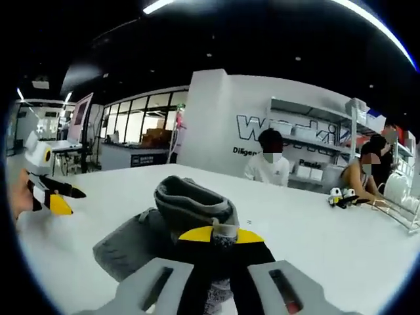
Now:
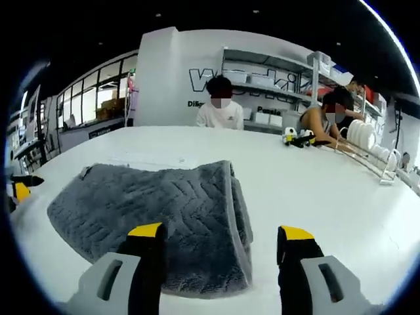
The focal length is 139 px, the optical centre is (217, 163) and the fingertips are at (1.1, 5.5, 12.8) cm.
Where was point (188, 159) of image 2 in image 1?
[253, 221]
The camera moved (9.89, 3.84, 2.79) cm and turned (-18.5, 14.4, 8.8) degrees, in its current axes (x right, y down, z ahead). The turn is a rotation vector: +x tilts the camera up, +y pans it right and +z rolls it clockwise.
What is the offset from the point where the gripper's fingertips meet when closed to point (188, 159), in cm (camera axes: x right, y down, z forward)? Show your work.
Same point in image 1: (253, 221)
Lens distortion: too large to triangulate
Depth by eye ≈ 37.3 cm
Right of the camera = (x − centre x) × depth ÷ focal length = (188 − 217) × 37.3 ÷ 139 = -7.8 cm
Down from the camera = (y − centre y) × depth ÷ focal length = (159 − 163) × 37.3 ÷ 139 = -1.1 cm
Offset = (right, down, depth) − fingertips = (-7.8, -1.1, 37.3) − (1.1, 5.5, 12.8) = (-8.9, -6.6, 24.5) cm
Between the fingers? no
